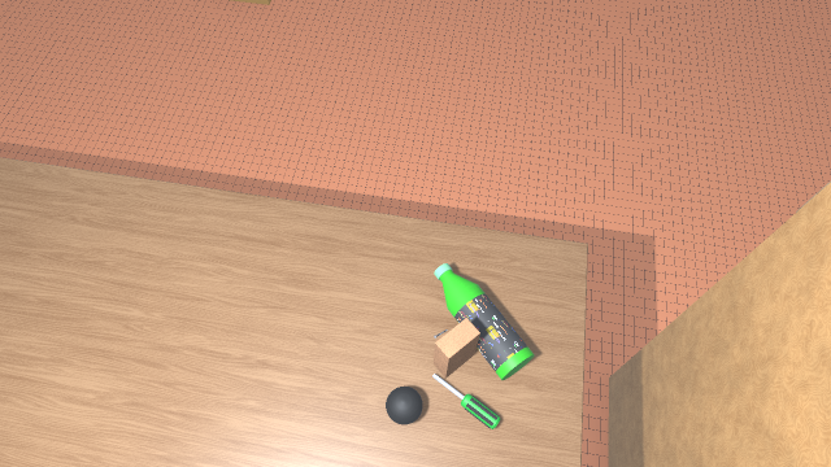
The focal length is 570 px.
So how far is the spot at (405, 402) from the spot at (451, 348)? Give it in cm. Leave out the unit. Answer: 11
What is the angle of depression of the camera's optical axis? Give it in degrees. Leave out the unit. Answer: 61
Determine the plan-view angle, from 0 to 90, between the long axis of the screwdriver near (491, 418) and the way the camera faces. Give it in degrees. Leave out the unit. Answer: 51
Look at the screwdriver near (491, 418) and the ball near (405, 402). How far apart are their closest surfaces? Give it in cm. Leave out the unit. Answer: 4
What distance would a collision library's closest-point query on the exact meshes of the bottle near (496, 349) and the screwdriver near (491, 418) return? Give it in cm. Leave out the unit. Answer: 5
